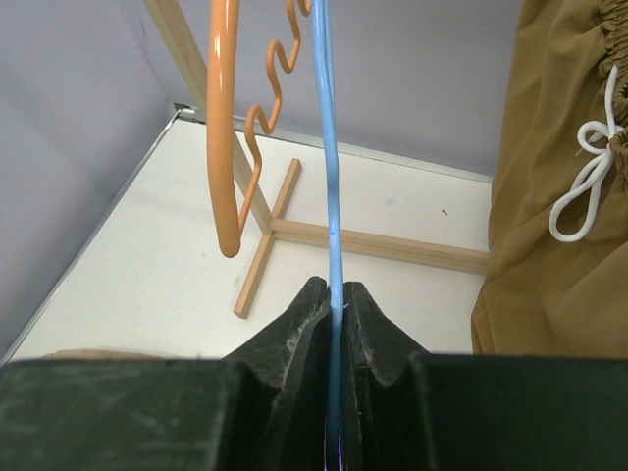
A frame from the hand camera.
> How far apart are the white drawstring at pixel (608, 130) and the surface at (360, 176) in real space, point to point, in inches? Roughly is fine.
17 inches.
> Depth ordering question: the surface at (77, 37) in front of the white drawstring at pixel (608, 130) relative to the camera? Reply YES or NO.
NO.
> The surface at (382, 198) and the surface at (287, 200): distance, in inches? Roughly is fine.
6 inches.
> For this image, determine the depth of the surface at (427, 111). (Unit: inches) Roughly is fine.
24 inches.
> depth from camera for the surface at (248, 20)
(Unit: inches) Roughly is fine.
24 inches.
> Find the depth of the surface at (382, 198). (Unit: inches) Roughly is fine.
26 inches.
